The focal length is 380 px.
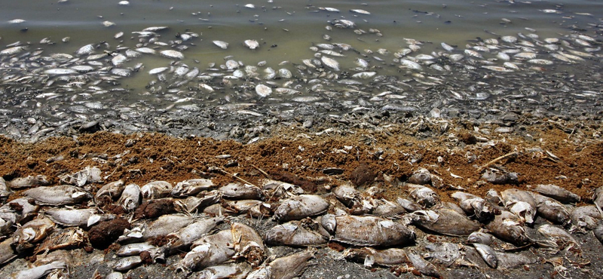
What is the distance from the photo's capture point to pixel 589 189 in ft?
14.9

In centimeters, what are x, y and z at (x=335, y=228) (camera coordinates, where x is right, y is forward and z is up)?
(32, 357, -83)

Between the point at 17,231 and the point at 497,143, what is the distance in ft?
18.5

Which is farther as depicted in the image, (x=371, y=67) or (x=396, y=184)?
(x=371, y=67)

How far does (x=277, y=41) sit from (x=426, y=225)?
6.68 m

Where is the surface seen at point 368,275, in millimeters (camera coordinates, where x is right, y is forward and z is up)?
(568, 3223, -1146)

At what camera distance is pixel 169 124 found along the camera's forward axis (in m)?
5.83

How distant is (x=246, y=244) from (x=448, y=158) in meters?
2.88

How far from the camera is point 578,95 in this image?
760 centimetres

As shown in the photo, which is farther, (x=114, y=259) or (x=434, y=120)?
(x=434, y=120)

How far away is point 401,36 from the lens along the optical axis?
9992mm

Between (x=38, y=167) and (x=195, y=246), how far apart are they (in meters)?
2.42

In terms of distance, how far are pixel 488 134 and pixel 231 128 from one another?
3.90m

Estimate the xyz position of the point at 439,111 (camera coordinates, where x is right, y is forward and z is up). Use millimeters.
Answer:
(2370, 6559, 484)

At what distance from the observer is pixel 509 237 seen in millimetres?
3729

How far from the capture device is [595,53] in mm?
10000

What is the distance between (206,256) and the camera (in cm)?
328

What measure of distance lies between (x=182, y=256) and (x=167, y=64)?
5572mm

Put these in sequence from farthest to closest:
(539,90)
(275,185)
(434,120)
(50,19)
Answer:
(50,19) → (539,90) → (434,120) → (275,185)

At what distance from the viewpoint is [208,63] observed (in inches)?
319

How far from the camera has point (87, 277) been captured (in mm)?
3197

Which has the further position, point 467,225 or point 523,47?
point 523,47

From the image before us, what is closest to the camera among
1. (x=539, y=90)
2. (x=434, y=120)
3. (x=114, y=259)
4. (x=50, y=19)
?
(x=114, y=259)
